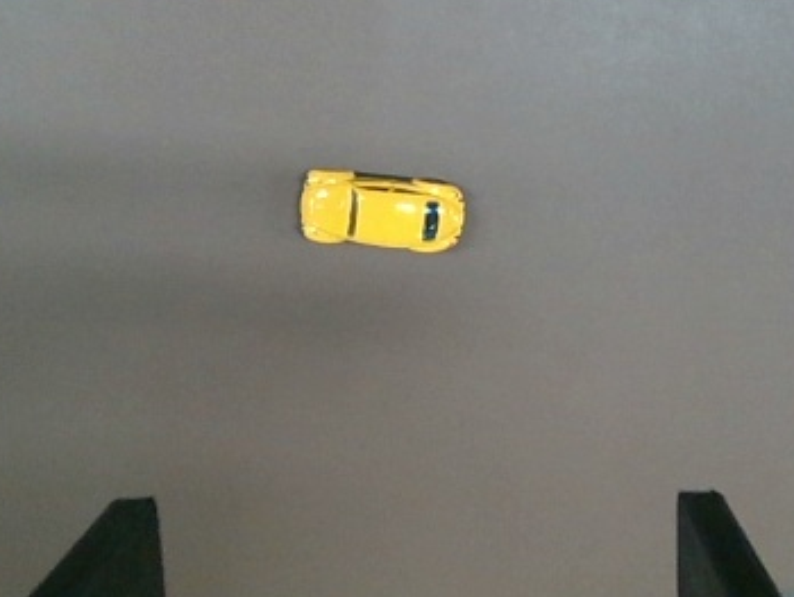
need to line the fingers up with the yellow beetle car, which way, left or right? left
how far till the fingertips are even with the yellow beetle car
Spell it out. thirty-nine centimetres
